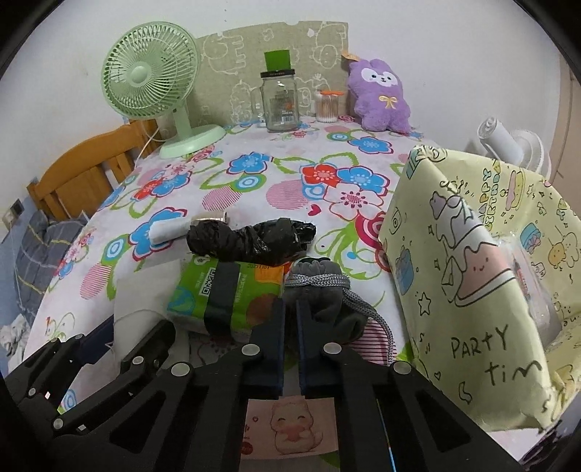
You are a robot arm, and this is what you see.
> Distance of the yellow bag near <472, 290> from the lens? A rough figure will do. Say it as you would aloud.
Six centimetres.
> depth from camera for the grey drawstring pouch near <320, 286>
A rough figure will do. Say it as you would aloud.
Twelve centimetres.
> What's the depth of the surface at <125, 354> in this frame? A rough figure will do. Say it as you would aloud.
Ten centimetres.
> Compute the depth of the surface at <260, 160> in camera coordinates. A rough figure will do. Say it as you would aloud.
Thirty-four centimetres.
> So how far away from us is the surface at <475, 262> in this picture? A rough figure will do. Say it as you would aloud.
Six centimetres.
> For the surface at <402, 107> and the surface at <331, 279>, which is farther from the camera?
The surface at <402, 107>.
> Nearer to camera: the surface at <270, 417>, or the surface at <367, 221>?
The surface at <270, 417>.
